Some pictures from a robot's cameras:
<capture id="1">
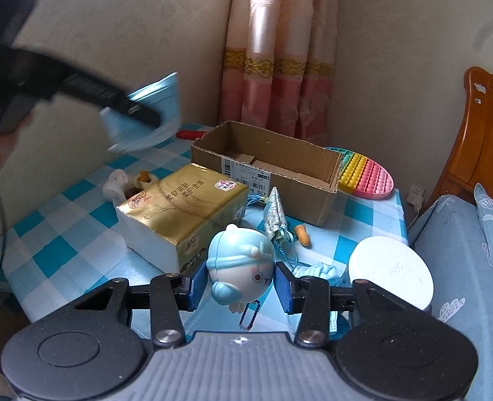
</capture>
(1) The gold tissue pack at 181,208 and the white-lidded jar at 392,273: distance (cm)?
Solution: 22.5
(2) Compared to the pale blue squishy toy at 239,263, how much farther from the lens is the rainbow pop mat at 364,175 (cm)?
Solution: 36.9
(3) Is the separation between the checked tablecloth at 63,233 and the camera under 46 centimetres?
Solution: Yep
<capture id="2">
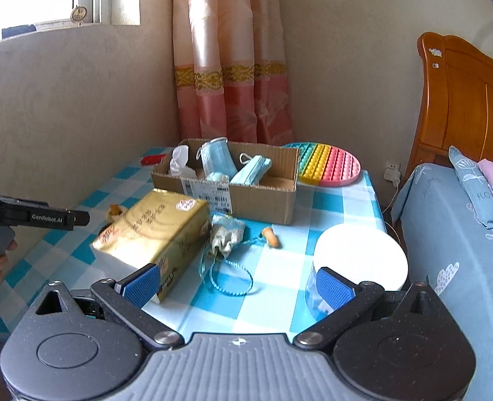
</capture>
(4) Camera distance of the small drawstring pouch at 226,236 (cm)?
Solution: 30.5
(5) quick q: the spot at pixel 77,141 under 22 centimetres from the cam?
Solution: Nope
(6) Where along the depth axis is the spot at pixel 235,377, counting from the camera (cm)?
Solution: 4.2
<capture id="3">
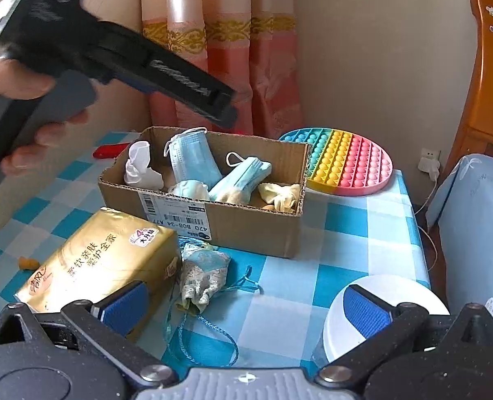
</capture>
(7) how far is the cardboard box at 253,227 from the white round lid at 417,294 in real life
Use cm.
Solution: 16.5
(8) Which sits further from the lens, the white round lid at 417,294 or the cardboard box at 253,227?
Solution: cardboard box
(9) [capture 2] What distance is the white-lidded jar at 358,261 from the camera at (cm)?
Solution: 20.6
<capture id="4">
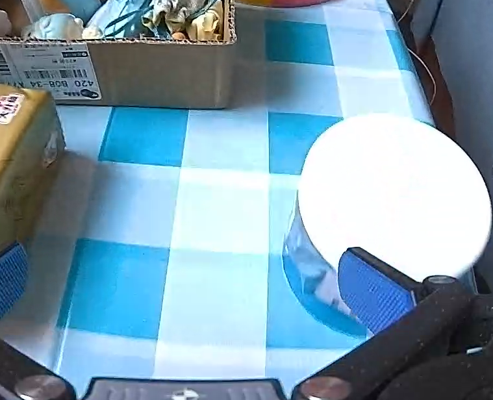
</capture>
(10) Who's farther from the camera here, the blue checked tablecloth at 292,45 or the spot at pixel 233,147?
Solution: blue checked tablecloth at 292,45
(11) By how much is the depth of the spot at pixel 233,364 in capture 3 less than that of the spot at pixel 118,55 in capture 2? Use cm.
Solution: 21.0
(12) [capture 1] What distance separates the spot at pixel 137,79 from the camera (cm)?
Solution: 42.2
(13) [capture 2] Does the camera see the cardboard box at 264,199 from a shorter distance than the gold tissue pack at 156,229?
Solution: Nope
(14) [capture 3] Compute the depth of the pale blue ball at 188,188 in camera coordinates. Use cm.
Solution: 33.7
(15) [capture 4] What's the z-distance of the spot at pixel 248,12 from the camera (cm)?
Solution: 40.8
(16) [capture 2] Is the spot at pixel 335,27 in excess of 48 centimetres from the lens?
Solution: Yep
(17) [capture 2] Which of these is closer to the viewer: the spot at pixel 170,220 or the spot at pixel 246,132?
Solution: spot at pixel 170,220
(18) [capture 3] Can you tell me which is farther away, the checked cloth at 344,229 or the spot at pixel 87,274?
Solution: checked cloth at 344,229
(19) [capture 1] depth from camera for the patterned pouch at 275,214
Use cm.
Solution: 29.4
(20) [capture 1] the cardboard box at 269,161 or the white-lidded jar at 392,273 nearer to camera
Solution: white-lidded jar
